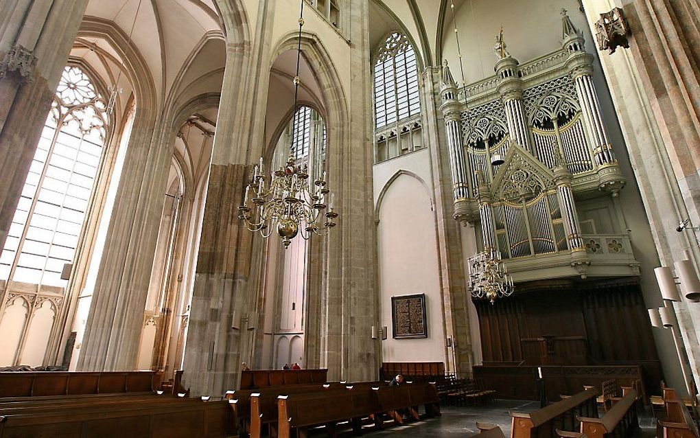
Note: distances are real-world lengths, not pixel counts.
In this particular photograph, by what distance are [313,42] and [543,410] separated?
10.3 meters

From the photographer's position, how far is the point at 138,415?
10.9 feet

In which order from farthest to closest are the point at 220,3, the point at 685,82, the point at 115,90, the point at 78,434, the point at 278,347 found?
the point at 278,347
the point at 115,90
the point at 220,3
the point at 685,82
the point at 78,434

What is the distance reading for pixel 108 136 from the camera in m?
15.1

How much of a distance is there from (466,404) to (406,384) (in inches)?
142

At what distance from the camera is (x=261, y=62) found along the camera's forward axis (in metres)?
8.22

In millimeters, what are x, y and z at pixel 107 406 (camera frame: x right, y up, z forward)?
(-2672, -2067, 3932)

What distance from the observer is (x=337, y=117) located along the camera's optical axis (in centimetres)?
1084

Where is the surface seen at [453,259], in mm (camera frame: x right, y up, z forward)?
(4059, -1567, 13938)

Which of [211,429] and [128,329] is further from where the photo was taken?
[128,329]

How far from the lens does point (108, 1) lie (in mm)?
10531

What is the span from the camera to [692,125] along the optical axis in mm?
3441

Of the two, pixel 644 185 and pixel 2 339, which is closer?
pixel 644 185

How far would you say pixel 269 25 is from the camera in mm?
8711

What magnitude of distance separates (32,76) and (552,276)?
12.4 m

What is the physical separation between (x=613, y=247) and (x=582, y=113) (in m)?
4.50

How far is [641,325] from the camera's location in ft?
33.8

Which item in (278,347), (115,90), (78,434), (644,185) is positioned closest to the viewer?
(78,434)

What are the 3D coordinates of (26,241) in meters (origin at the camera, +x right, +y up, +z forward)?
(-11.37, -0.81, 12.54)

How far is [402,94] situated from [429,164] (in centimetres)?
451

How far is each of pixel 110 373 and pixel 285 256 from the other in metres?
11.1

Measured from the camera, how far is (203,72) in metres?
12.4
